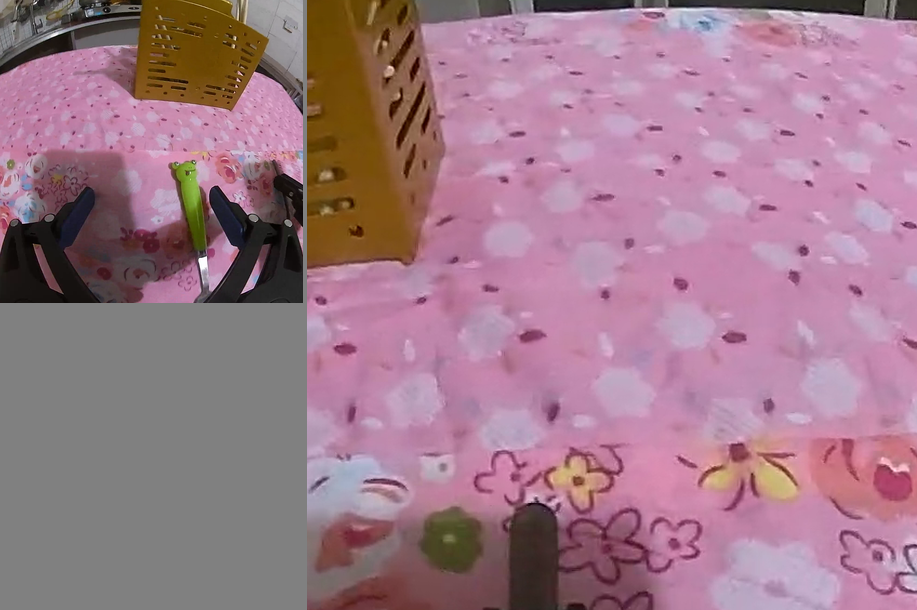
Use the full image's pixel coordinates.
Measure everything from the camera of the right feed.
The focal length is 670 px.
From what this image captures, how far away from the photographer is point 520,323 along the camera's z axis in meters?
0.177

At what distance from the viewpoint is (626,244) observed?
0.200 metres

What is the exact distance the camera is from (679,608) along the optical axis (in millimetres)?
121

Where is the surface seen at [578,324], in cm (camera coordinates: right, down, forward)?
(-0.9, 0.5, 17.6)

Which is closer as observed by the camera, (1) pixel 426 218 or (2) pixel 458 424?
(2) pixel 458 424

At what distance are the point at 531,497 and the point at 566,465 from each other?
0.036 feet

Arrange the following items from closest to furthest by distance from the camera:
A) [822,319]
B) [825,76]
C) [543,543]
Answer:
[543,543], [822,319], [825,76]

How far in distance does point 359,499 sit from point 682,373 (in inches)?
3.28

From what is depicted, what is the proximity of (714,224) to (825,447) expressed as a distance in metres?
0.085

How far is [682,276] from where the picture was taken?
19.0 centimetres

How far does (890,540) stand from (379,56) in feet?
0.591

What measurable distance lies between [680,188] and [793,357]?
0.258 feet

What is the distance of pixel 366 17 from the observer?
162 mm

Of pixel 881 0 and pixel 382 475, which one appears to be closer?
pixel 382 475

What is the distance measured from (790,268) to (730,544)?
9.1 centimetres

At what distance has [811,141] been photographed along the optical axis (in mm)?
251

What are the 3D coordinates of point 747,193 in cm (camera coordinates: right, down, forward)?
(4.6, -3.8, 22.1)

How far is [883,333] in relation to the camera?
0.576 ft

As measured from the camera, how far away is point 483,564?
128 millimetres

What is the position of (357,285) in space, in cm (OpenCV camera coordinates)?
(-7.6, -0.8, 19.1)

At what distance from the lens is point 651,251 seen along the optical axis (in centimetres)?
19.7

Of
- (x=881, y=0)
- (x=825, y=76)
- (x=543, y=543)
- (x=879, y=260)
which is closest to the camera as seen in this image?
(x=543, y=543)
